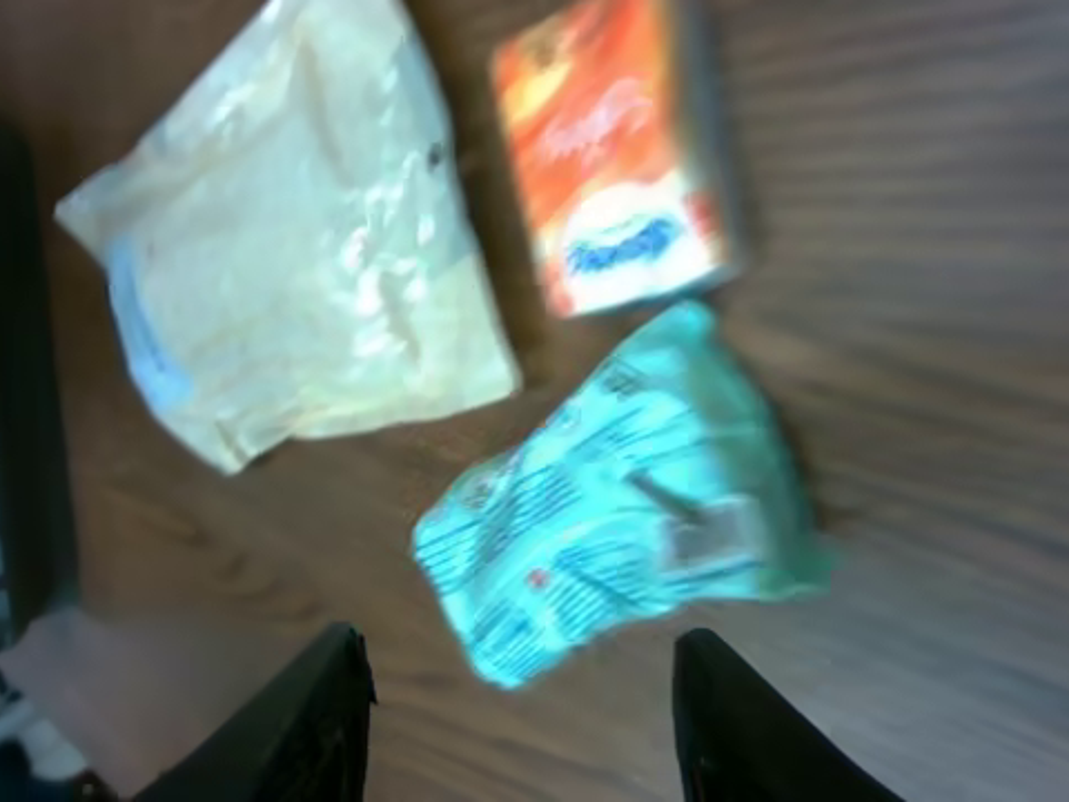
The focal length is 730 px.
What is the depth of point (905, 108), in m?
0.16
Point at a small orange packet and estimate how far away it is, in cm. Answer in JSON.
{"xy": [613, 154], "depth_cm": 17.2}
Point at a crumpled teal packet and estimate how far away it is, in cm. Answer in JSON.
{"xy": [613, 524], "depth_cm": 19.9}
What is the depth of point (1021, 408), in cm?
16.0
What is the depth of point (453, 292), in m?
0.23
